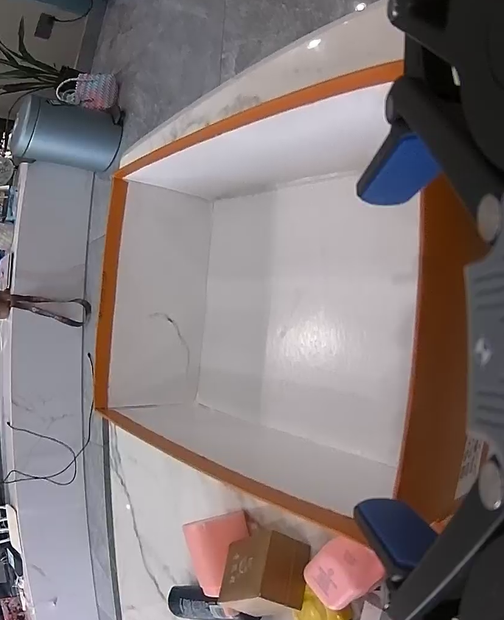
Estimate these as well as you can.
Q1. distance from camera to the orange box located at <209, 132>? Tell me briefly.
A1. That's 11.0 inches.

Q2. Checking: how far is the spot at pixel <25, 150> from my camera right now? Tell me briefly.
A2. I'd estimate 56.7 inches.

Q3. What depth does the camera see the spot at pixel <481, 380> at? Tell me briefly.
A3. Somewhere near 2.4 inches.

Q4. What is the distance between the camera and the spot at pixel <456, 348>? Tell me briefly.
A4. About 7.3 inches.

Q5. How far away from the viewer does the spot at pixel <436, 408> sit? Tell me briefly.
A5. 6.9 inches, roughly.

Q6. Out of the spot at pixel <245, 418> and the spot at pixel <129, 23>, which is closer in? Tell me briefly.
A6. The spot at pixel <245, 418>, by the look of it.

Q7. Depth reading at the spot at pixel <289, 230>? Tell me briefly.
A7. Roughly 14.6 inches from the viewpoint.

